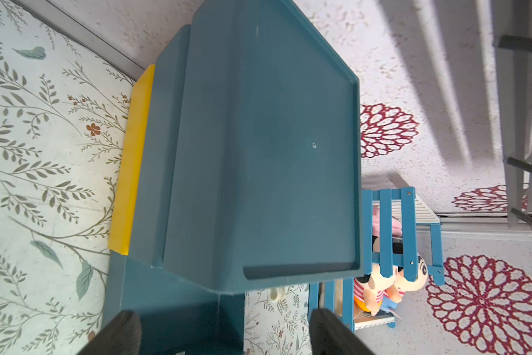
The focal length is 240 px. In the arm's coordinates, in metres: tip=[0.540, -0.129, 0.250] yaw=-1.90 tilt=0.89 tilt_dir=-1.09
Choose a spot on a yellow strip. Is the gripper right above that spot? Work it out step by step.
Yellow strip: pixel (119, 236)
Going straight down, the gripper lands at: (96, 256)
Offset right in the image ≈ 0.009 m
Offset up in the image ≈ 0.022 m
Image right, in the arm's axes = (cos(yaw), sin(yaw)) = (cos(-1.90), sin(-1.90)) = (-0.323, -0.946)
Image up, in the arm's axes = (-sin(yaw), cos(yaw)) = (0.946, -0.323)
Move = offset right * image right + offset up * image up = 0.009 * (-0.323, -0.946) + 0.022 * (0.946, -0.323) = (0.018, -0.016) m
New position = tip + move = (0.540, -0.129) + (0.018, -0.016) = (0.558, -0.145) m
Length of the move = sqrt(0.018^2 + (-0.016)^2) = 0.024 m
Lined up (within 0.02 m)? 0.024 >= 0.02, so no
